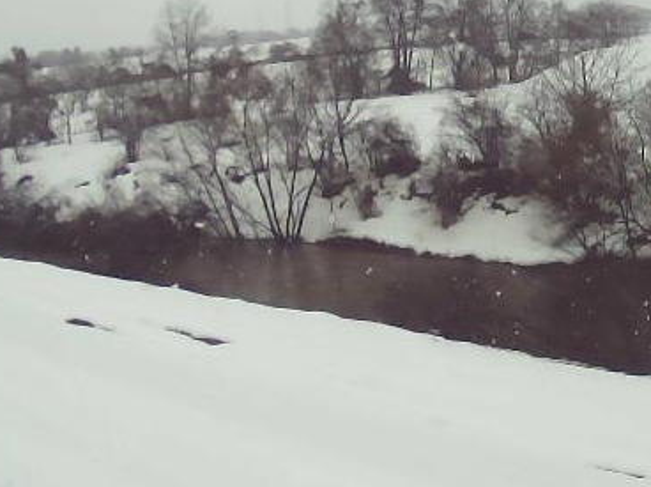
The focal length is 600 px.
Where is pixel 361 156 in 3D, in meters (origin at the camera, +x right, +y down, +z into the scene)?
(1.82, -4.33, 29.75)

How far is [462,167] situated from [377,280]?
790 centimetres

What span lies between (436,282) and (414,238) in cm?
449

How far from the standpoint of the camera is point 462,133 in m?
28.0

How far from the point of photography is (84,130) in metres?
48.6

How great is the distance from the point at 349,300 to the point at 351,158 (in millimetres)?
11086

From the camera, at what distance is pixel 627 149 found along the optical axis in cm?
2209

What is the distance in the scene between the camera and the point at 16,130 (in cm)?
4293

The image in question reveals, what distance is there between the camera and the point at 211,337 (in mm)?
8501

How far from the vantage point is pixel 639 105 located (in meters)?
22.2

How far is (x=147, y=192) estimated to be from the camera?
1140 inches

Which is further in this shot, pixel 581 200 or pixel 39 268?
pixel 581 200

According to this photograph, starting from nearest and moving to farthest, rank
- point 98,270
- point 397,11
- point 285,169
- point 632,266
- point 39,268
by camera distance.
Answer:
1. point 39,268
2. point 632,266
3. point 98,270
4. point 285,169
5. point 397,11

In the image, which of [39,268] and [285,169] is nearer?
[39,268]

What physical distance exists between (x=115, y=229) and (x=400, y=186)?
1312cm

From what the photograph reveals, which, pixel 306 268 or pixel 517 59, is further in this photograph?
pixel 517 59

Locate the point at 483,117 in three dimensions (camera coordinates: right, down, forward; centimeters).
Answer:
(741, -586, 2734)

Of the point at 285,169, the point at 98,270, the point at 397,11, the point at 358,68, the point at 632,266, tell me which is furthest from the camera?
the point at 397,11

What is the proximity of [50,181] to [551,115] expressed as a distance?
27.1 meters

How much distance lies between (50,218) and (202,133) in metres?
8.75

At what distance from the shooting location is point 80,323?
8.81 metres

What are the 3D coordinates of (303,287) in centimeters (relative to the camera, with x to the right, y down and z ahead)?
(-80, 163, 2257)

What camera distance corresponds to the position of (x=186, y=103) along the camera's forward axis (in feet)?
121
